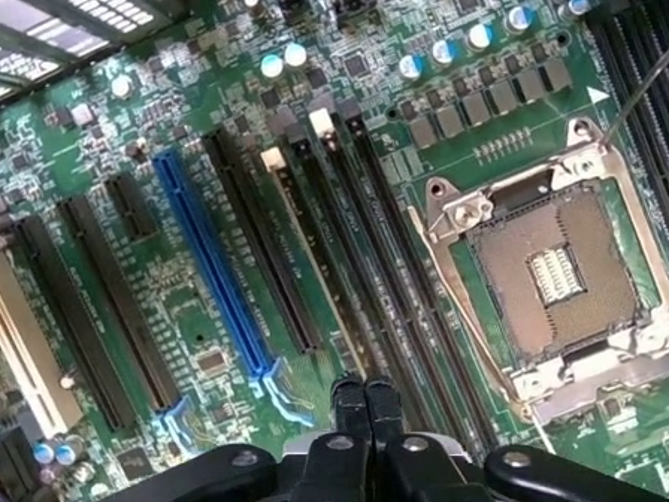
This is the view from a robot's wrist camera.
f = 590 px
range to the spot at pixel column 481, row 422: 22.7 centimeters.
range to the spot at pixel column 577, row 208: 21.7 centimeters.
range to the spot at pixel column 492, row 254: 22.0 centimeters.
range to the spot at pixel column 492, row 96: 20.8 centimeters.
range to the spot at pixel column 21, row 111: 21.9 centimeters.
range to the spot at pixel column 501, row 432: 23.2 centimeters.
